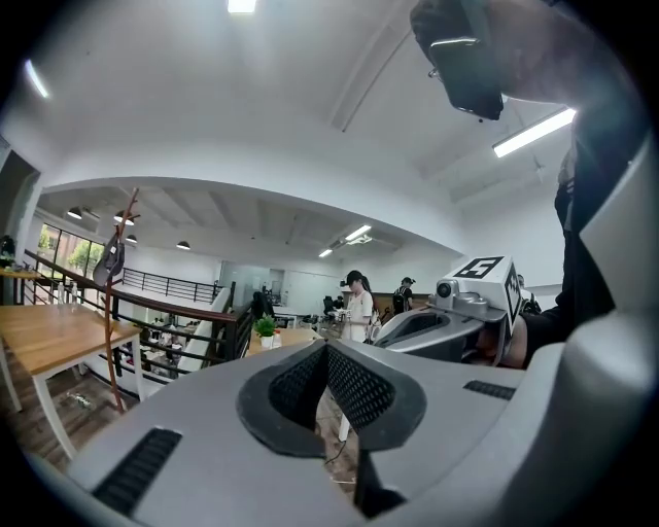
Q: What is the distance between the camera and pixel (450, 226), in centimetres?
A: Roughly 216.4 centimetres.
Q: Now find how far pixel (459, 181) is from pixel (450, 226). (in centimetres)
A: Close to 88.1 centimetres.
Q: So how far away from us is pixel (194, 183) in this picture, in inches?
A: 41.5 inches or so.
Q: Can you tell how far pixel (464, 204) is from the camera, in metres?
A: I'd say 2.357 metres.
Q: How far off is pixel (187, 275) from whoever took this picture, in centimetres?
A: Looks like 500.0 centimetres.
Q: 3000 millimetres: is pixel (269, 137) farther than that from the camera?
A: no
